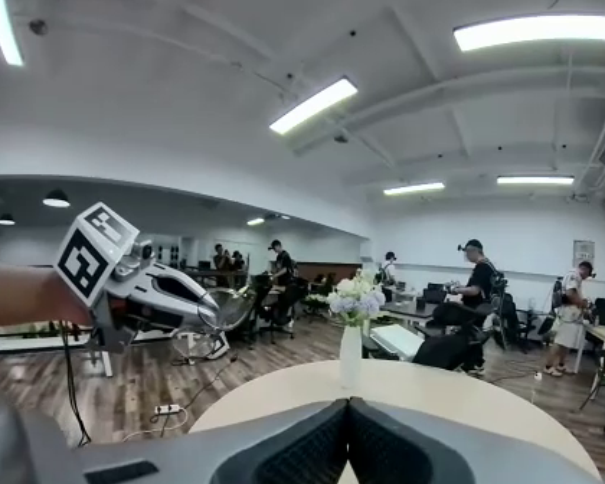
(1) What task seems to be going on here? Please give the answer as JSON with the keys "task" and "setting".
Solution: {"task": "people appear to be using or testing hand-held gripper devices and head-worn gear, possibly to record demonstrations", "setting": "large indoor workspace"}
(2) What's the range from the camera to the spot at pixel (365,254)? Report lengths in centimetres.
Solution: 521 cm
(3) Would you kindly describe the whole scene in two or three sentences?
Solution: This is a wide-angle view of a large indoor room with a wood-look floor, pale walls and bright rectangular ceiling lights. A round, light-coloured table stands in the foreground with flowers in a white vase, and a white and grey device with black-and-white square markers is at the left beside a bare forearm. Several people, some wearing gear on their heads, are standing or sitting near tables in the background.
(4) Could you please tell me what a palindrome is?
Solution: A palindrome is a word or phrase that reads the same forwards and backwards, such as "level".
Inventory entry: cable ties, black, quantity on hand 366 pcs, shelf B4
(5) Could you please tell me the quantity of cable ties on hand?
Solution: 366 pcs
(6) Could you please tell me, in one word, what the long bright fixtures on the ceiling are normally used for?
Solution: Lighting
